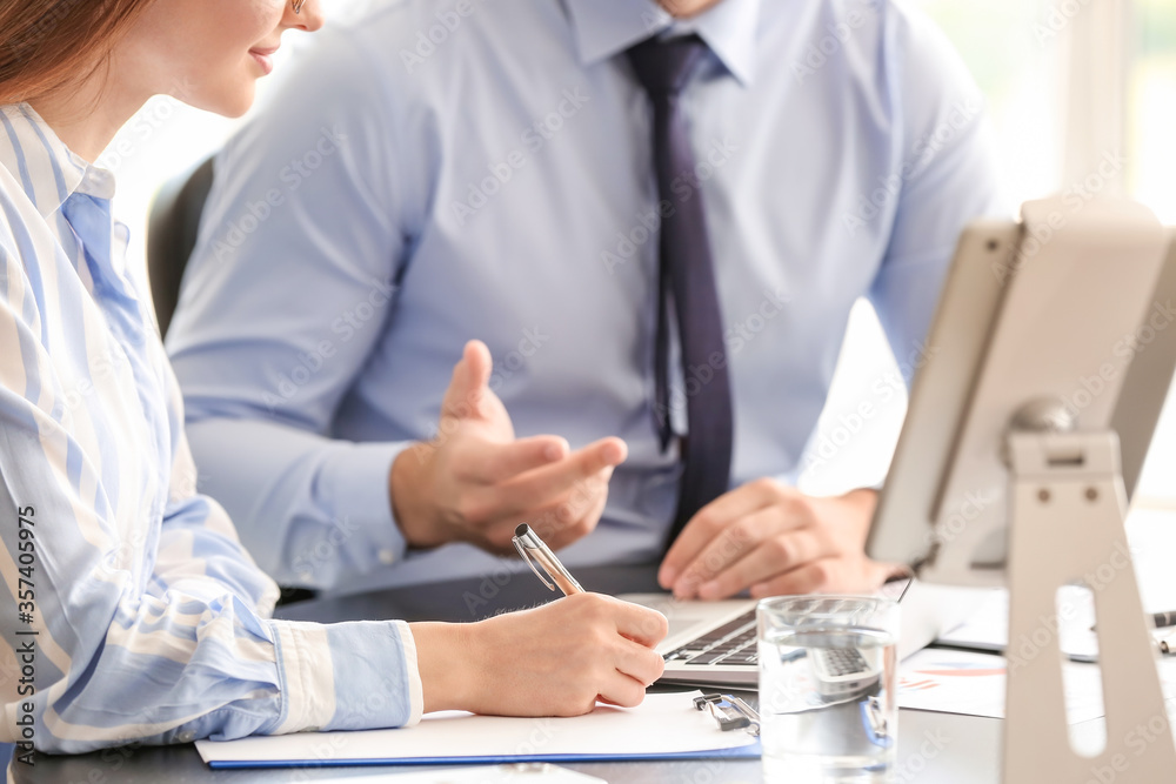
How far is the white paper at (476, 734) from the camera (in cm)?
169.5
